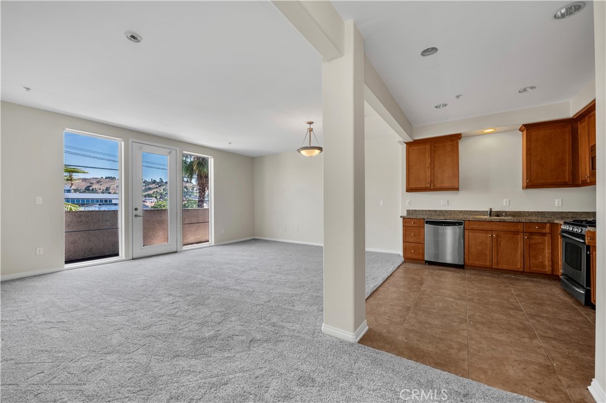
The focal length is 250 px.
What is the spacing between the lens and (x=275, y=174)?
7.49 m

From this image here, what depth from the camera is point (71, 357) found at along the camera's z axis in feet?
5.93

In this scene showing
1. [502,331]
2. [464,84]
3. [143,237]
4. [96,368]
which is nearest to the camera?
[96,368]

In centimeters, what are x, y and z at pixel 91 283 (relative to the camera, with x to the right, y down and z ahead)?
(-299, 115, 349)

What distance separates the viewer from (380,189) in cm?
563

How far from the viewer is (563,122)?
144 inches

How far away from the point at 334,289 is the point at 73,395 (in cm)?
177

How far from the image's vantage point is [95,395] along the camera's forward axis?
57.1 inches

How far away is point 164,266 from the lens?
14.4ft

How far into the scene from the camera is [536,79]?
2.94m

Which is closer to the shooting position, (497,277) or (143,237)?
(497,277)

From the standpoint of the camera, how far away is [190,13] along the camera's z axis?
6.42ft

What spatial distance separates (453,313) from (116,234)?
20.9 ft

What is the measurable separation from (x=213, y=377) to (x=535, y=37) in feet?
12.3

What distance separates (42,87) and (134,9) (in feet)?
7.81

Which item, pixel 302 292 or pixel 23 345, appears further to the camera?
pixel 302 292

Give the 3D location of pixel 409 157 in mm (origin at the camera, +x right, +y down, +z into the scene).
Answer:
(2095, -863, 4875)

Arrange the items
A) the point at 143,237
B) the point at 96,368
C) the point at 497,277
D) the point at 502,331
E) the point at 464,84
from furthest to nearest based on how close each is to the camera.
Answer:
the point at 143,237
the point at 497,277
the point at 464,84
the point at 502,331
the point at 96,368

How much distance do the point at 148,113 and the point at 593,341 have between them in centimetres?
591

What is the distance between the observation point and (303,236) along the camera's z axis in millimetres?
7016

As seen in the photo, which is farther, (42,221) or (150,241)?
(150,241)

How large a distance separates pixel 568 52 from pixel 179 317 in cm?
460

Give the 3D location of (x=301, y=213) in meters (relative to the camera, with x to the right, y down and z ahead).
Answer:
(-0.04, 0.35, 7.06)
